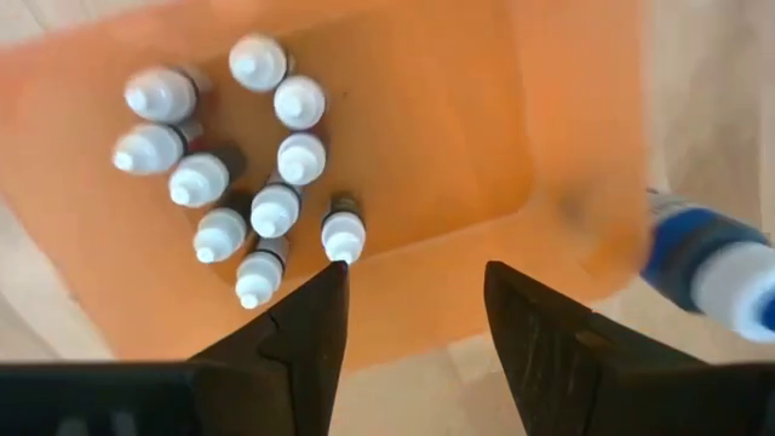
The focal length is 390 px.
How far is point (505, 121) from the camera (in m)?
0.18
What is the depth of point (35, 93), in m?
0.16
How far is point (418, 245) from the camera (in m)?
0.20
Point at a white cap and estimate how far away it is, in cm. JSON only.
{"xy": [299, 98], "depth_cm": 13.0}
